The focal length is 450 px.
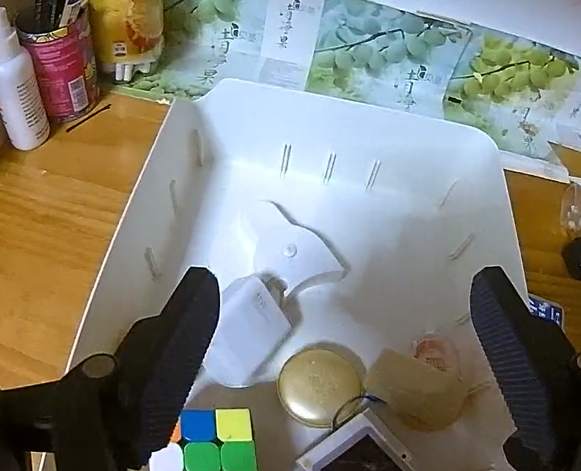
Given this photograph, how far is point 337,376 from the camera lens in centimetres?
27.3

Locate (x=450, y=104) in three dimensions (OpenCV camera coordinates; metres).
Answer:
(0.180, -0.146, 0.471)

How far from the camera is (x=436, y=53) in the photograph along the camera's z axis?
1.414 feet

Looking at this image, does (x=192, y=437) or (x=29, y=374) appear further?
(x=29, y=374)

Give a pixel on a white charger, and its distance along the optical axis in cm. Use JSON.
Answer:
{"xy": [251, 339], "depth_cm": 27.5}

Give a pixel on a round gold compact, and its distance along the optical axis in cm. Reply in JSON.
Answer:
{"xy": [319, 383], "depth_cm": 27.0}

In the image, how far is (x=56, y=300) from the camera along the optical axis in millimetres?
297

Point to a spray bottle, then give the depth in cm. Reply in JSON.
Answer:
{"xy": [13, 86], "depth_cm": 30.4}

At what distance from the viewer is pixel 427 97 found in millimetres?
472

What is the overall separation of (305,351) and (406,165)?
173mm

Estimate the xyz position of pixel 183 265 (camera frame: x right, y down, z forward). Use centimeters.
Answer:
(-7.8, 2.3, 32.5)

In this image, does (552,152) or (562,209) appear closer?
(562,209)

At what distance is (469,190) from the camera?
0.340 meters

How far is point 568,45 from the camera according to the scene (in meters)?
0.388

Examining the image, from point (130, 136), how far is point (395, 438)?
328mm

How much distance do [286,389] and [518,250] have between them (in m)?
0.167

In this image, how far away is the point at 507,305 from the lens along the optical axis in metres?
0.096

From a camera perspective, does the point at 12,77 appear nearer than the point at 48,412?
No

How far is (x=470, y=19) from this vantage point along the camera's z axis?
39.3 centimetres

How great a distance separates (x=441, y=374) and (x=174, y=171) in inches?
9.23

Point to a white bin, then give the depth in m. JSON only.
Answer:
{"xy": [488, 153], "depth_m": 0.314}
